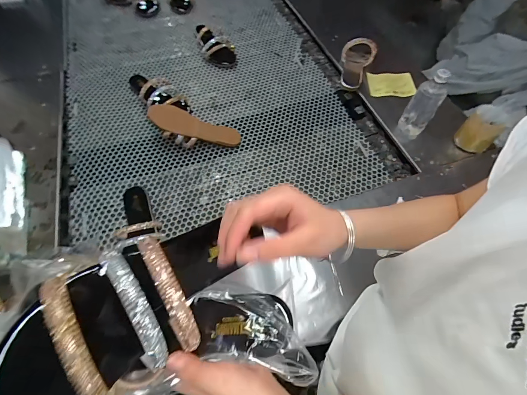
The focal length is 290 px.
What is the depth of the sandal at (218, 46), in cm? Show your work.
Opposite edges: (196, 35), (236, 62)
Real size ≈ 16.9 cm
Size in the image = √((236 − 196)² + (62 − 35)²) = 48 px
Distance from the camera = focal length × real size ÷ size in the image = 290 × 16.9 ÷ 48 = 102.1 cm
